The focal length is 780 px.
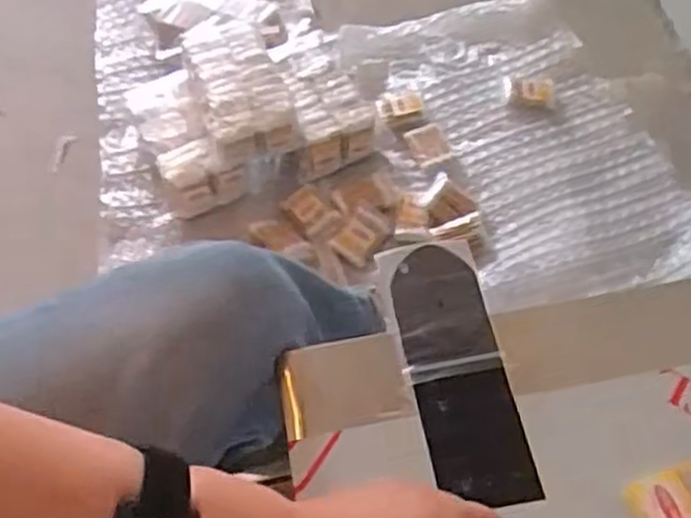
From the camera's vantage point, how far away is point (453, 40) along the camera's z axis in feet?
4.104

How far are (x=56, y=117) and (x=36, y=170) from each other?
0.342 feet

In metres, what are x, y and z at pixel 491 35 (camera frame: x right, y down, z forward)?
(0.238, -0.365, 1.260)

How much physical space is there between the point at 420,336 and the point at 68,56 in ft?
3.348

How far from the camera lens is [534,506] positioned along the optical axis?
1.514ft

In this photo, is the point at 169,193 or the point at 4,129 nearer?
the point at 169,193

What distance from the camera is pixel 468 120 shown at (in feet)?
3.843

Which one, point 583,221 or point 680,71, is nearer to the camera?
point 583,221

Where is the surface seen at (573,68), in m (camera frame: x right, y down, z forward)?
(0.360, -0.301, 1.222)

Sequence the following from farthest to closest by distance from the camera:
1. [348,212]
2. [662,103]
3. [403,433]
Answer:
[662,103] > [348,212] > [403,433]

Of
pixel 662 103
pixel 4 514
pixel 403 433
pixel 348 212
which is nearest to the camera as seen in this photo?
pixel 4 514

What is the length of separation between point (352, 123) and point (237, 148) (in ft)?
0.550

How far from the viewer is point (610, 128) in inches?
45.62

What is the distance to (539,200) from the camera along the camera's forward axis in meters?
1.097

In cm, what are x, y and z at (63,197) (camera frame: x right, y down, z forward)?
(-42.1, -9.1, 116.5)

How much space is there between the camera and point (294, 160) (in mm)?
1106

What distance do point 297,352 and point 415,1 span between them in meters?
1.081

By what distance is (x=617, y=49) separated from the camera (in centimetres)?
123.9

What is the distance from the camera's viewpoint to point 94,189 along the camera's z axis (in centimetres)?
116.4

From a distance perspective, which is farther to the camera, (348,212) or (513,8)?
(513,8)

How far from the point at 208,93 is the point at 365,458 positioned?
71.0 centimetres

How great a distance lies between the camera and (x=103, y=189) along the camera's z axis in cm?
115.6

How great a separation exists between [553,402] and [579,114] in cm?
77.6
